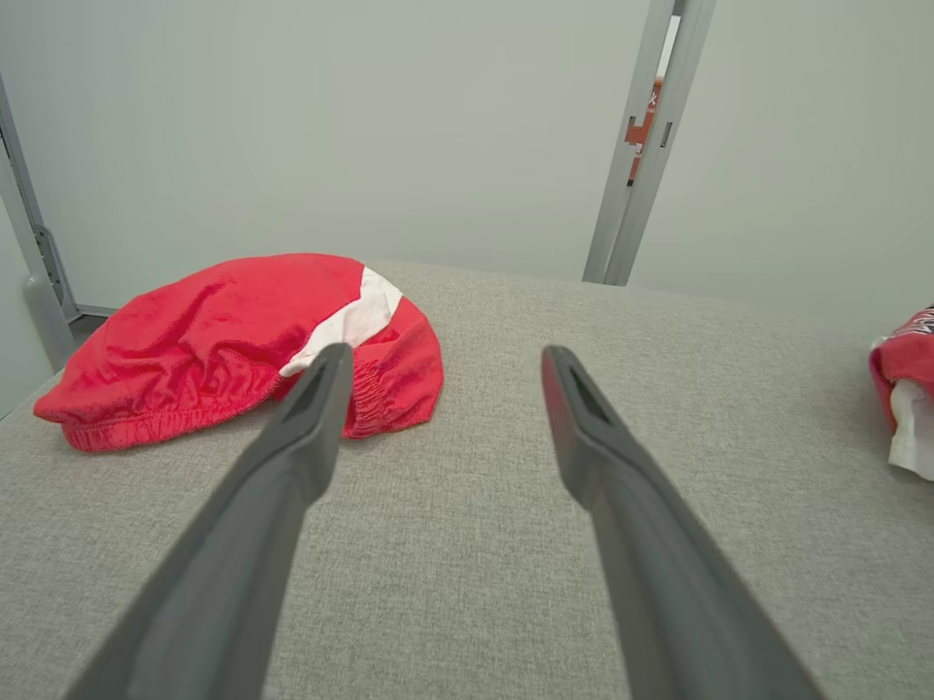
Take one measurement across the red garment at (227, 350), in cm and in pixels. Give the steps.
Actual size ≈ 21.8 cm
Edge pixels: (70, 359), (436, 340)
Size in the image = sqrt((436 - 70)^2 + (359 - 340)^2) = 366 px
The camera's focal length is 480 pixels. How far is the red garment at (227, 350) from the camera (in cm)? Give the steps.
Depth = focal length * actual size / size in the image = 480 * 21.8 / 366 = 28.6 cm
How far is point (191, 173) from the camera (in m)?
0.754
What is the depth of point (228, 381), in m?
0.276
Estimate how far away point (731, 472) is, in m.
0.259
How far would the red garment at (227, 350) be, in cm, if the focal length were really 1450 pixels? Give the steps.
Depth = focal length * actual size / size in the image = 1450 * 21.8 / 366 = 86.4 cm
